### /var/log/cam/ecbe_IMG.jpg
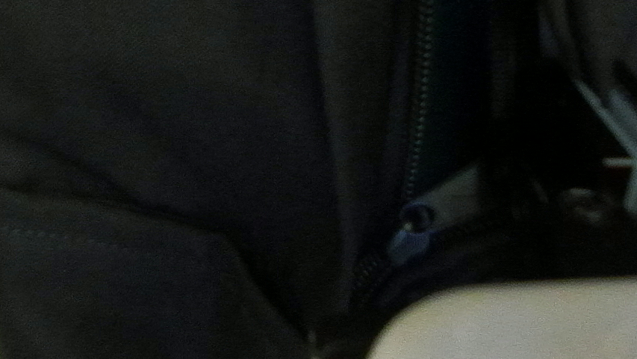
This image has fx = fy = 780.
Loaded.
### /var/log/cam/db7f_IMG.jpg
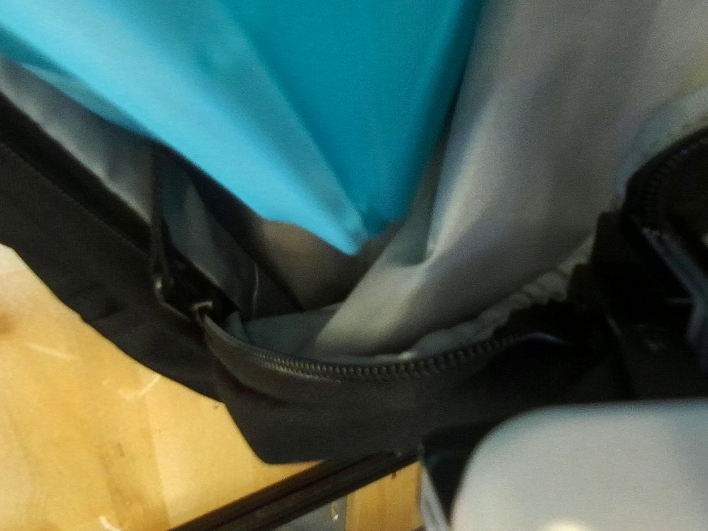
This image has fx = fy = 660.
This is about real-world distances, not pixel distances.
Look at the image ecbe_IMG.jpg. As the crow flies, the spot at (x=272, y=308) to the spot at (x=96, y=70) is 84 mm.
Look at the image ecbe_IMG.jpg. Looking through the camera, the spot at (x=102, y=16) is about 200 mm away.
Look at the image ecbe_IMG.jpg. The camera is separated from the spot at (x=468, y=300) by 94 mm.
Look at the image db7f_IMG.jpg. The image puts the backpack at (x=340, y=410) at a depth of 167 mm.
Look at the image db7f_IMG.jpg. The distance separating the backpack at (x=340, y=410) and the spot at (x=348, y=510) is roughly 376 mm.
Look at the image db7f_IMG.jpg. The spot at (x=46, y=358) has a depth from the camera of 313 mm.
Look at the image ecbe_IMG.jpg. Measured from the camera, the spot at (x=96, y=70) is 207 mm away.
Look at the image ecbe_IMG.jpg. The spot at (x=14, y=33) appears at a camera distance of 209 mm.
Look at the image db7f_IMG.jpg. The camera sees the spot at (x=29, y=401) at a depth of 321 mm.
